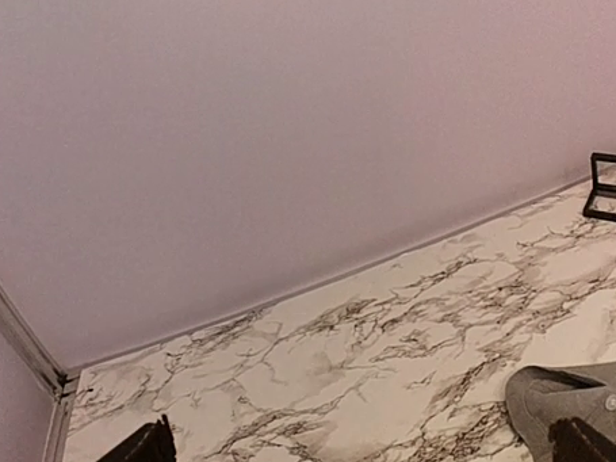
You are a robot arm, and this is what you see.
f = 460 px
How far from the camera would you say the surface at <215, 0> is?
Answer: Around 18.1 in
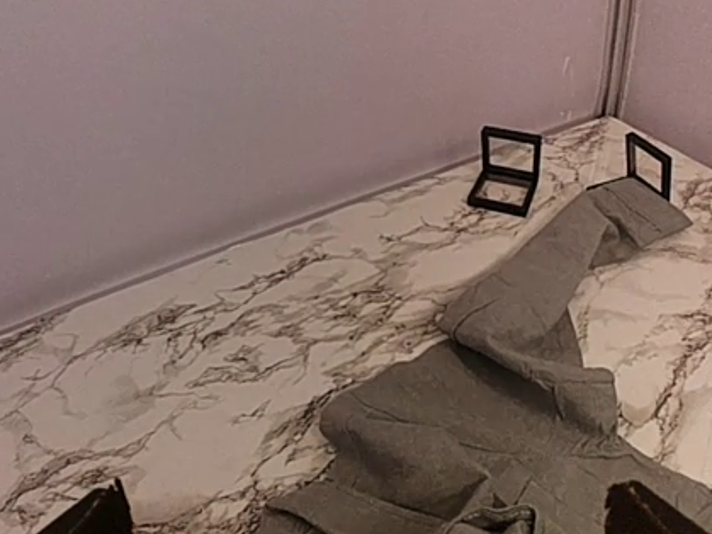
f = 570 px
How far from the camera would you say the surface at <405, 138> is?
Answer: Around 26.9 in
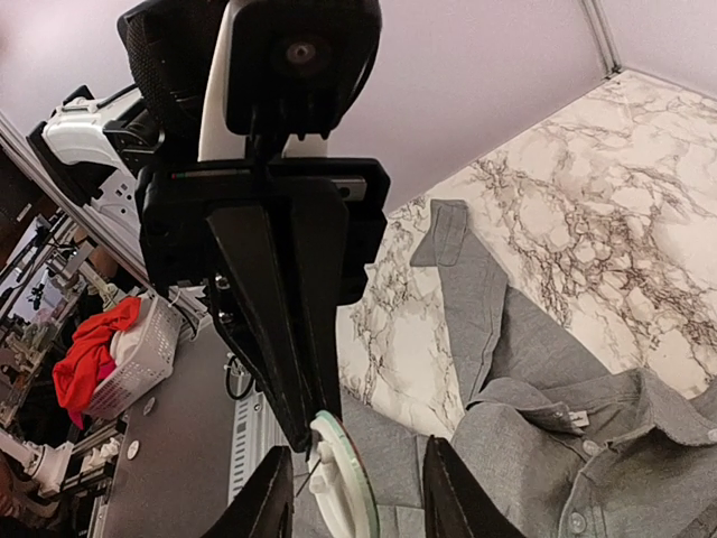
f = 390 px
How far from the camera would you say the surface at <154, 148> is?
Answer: Around 8.3 in
